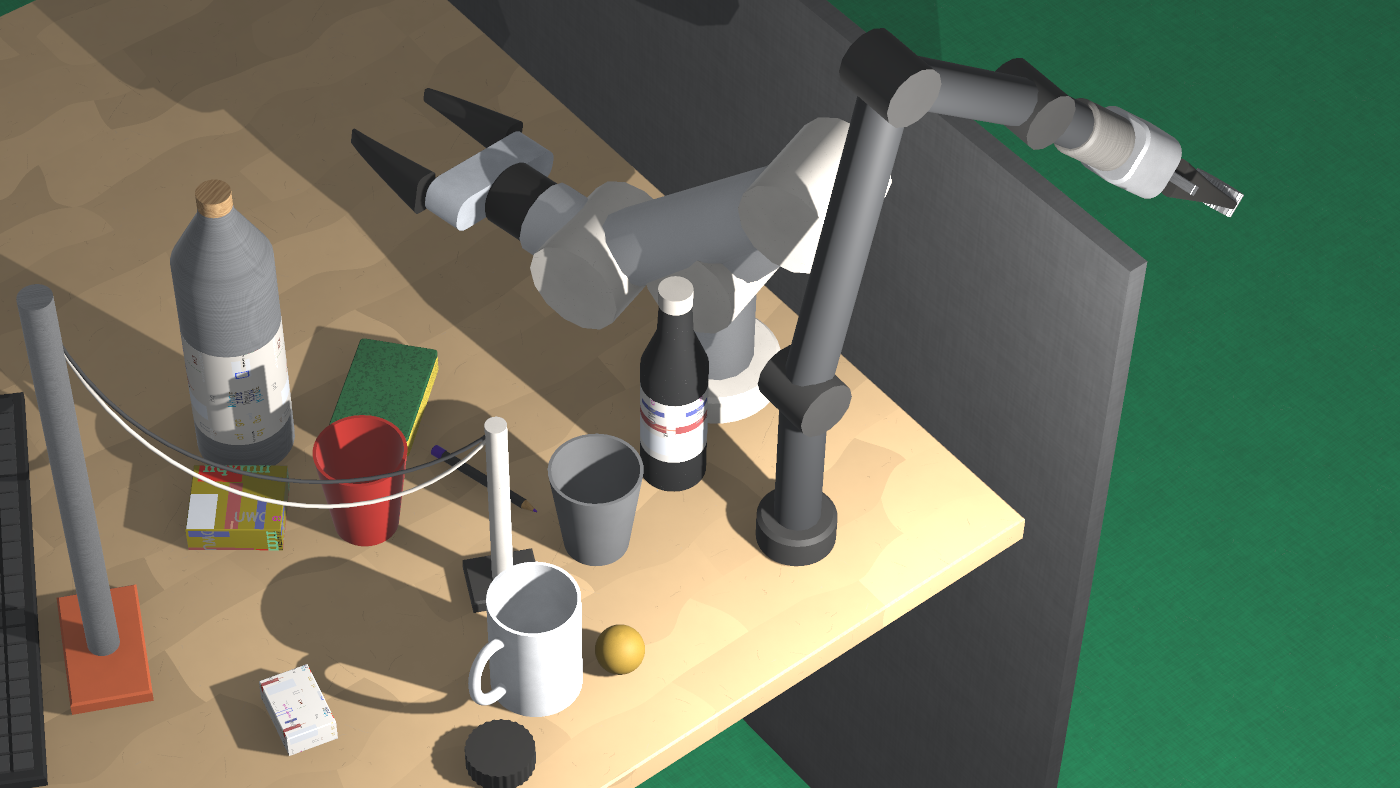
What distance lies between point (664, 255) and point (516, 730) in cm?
43.7

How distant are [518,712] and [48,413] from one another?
0.484m

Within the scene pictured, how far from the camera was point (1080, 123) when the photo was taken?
2731 millimetres

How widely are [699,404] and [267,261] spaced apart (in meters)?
0.394

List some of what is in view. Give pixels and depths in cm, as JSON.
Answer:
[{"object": "box", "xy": [234, 513], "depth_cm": 281.3}, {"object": "ball", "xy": [620, 649], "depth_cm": 270.8}]

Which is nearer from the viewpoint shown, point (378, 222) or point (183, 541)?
point (183, 541)

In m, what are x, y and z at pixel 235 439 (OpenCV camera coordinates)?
(-0.412, 0.040, 2.846)

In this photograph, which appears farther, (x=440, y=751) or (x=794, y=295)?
(x=794, y=295)

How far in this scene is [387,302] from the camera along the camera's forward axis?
3026mm

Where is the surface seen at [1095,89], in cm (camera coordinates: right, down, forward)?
(55.5, -42.7, 450.4)

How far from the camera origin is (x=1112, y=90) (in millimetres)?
4503

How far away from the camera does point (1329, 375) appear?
414.7 centimetres

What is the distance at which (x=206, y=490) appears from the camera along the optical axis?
2.830 m

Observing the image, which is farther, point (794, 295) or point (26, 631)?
point (794, 295)

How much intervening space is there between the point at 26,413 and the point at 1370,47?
233.1cm

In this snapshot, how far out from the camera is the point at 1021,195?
276.2 centimetres

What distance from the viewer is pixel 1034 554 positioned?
3.034 meters

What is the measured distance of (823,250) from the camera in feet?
8.487
